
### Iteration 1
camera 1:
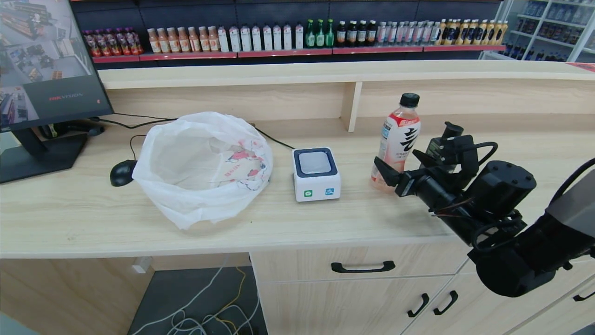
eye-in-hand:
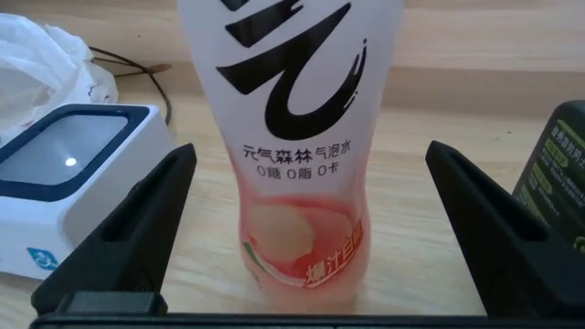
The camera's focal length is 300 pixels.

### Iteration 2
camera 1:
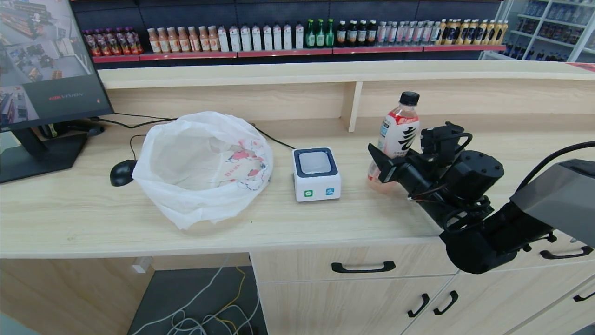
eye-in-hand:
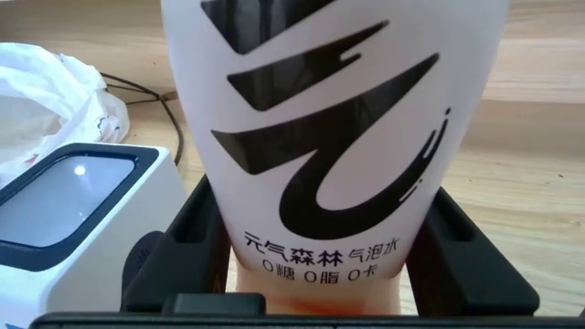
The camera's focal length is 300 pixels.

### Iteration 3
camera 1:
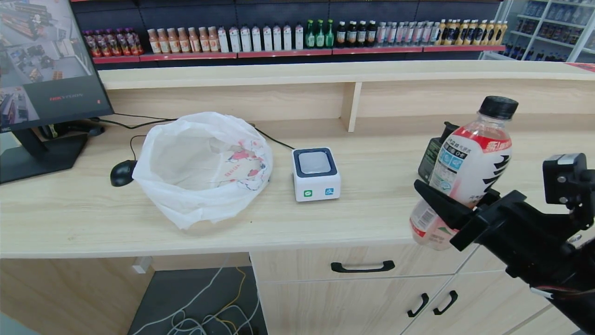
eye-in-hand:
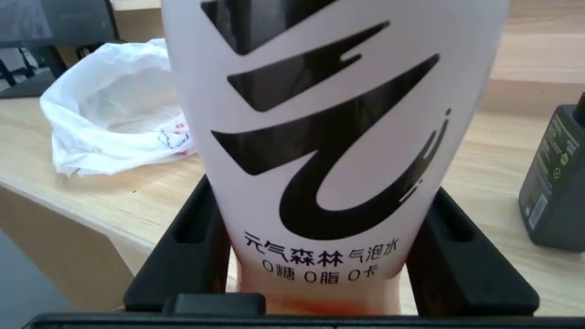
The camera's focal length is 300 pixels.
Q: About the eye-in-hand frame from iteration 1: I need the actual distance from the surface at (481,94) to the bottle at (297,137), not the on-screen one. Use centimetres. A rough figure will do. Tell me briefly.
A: Just about 34 cm.
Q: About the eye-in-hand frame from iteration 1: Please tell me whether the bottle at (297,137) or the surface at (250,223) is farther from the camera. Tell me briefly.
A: Farther: the surface at (250,223)
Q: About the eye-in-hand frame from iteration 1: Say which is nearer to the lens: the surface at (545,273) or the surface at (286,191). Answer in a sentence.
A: That would be the surface at (545,273).
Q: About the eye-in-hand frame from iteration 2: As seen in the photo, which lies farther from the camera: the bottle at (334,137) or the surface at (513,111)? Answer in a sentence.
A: The surface at (513,111) is the farther one.
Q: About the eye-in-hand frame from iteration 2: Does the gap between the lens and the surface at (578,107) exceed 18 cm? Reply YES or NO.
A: YES
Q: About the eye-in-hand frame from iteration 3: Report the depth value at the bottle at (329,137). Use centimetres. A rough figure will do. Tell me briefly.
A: Close to 6 cm.
